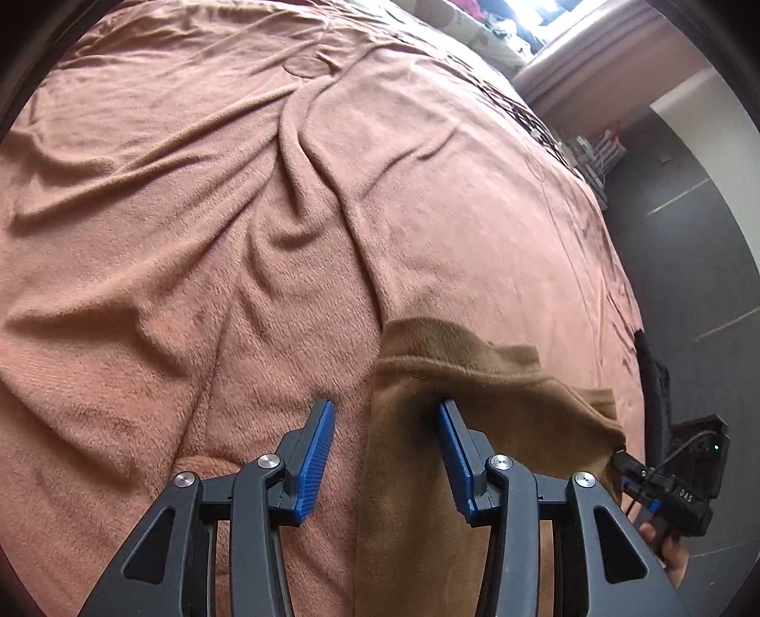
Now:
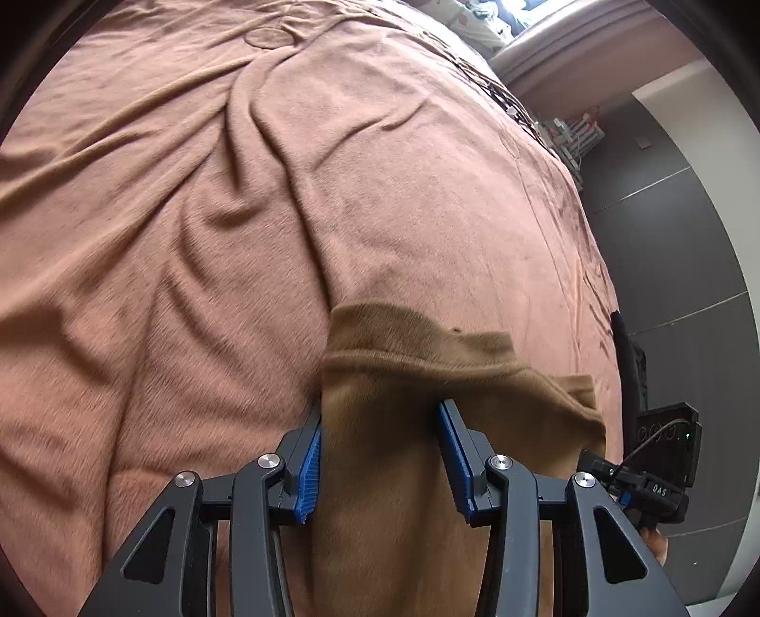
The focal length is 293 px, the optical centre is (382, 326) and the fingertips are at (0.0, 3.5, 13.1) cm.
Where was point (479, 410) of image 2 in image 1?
[511, 415]
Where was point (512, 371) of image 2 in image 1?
[539, 380]
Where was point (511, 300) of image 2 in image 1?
[537, 318]
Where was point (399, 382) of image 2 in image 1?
[441, 384]
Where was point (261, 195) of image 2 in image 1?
[319, 221]
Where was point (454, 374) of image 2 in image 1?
[492, 380]
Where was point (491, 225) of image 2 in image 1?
[519, 249]
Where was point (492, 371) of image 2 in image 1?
[523, 379]
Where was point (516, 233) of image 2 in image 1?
[541, 256]
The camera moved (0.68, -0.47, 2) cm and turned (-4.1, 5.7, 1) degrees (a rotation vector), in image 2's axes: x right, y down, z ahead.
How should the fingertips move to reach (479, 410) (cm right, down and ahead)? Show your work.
Same point in image 1: (511, 415)
Lens distortion: too large to triangulate
Depth ≈ 12.3 cm
Right of the camera ≈ 4.4 cm
Down from the camera ≈ 3.8 cm
Offset = (right, down, depth) - fingertips = (4.4, 3.8, 12.3) - (0.0, 3.5, 13.1) = (4.4, 0.3, -0.8) cm
Between the fingers? maybe
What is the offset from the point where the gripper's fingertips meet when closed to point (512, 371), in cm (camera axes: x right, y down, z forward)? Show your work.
Same point in image 1: (539, 380)
Lens distortion: too large to triangulate
Depth ≈ 12.8 cm
Right of the camera ≈ 6.2 cm
Down from the camera ≈ 2.1 cm
Offset = (right, down, depth) - fingertips = (6.2, 2.1, 12.8) - (0.0, 3.5, 13.1) = (6.2, -1.4, -0.3) cm
Between the fingers? no
